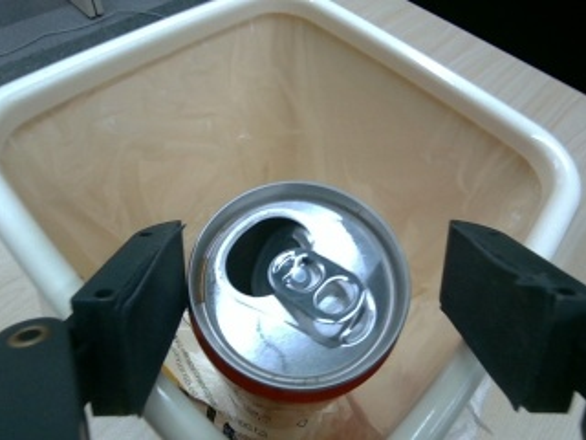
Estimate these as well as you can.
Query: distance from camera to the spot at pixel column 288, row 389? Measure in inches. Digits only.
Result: 3.2
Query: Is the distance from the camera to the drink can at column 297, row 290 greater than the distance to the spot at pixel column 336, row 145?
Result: nope
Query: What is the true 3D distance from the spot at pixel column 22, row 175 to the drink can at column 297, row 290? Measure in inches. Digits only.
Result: 4.1
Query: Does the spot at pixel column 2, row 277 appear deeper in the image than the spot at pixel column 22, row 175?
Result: yep
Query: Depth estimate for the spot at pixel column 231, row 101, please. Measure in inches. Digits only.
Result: 8.1
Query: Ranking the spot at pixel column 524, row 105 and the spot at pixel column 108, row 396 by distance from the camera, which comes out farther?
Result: spot at pixel column 524, row 105
